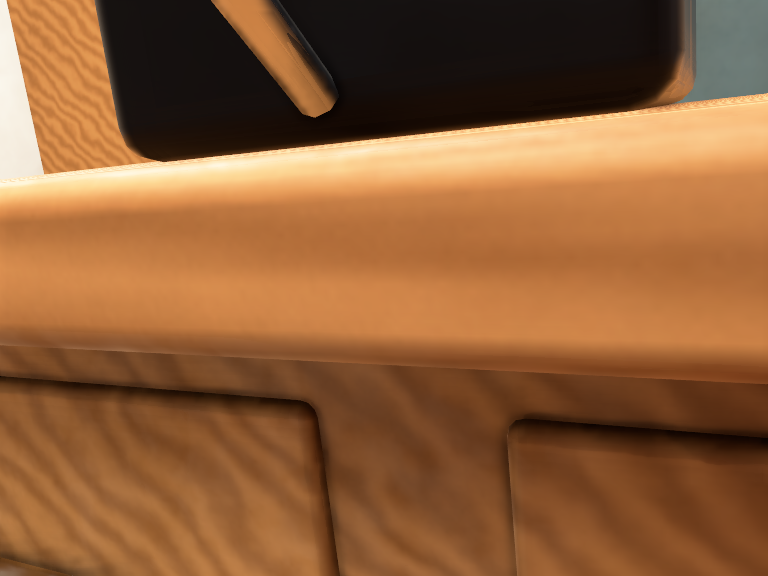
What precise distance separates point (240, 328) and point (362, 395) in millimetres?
155

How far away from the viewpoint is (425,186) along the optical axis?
186 mm

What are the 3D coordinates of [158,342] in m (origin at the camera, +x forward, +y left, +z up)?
(0.245, 0.082, -0.020)

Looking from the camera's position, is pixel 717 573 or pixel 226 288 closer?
pixel 226 288

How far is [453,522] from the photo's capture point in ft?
1.197

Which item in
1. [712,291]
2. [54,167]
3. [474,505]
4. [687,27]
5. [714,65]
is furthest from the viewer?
[714,65]

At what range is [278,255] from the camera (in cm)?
21.2

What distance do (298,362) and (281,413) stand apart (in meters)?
0.031

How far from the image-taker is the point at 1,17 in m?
4.024

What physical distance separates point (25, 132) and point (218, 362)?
442.0 cm

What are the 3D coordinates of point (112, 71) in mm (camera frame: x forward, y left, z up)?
(517, 207, 165)

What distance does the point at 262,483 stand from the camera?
1.322ft

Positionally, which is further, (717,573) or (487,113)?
(487,113)

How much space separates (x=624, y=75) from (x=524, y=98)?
0.184 feet

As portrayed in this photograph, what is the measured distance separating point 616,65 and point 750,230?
243 mm

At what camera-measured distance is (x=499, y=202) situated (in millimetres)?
178

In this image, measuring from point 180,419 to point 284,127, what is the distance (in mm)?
207

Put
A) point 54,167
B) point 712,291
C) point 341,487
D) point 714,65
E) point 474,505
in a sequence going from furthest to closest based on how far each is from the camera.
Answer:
point 714,65
point 54,167
point 341,487
point 474,505
point 712,291

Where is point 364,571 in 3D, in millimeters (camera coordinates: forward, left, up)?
(400, 12, -167)

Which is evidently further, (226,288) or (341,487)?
(341,487)

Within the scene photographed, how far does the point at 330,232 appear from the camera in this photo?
0.202m

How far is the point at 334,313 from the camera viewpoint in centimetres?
20.8

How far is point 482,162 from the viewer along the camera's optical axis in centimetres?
17.9
